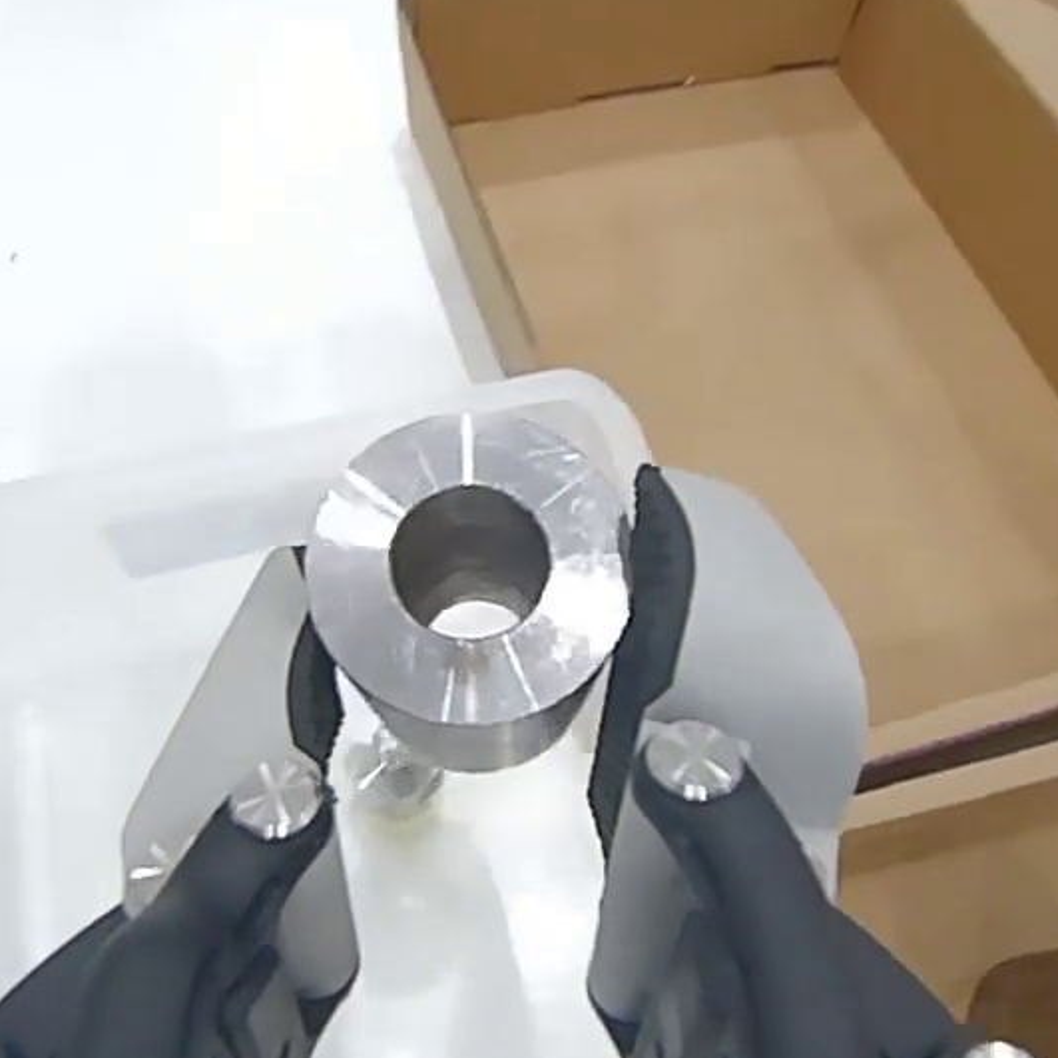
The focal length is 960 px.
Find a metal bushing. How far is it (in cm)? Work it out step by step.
Pixel: (465, 546)
Edges: (355, 459), (586, 690)
Apparent size = √((586 - 355)² + (690 - 459)²) = 327 px
Physical size ≈ 3.9 cm
Depth = focal length · physical size / apparent size = 960 · 3.9 / 327 = 11.4 cm
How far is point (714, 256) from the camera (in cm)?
38.6
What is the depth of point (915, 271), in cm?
38.6
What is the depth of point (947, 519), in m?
0.333
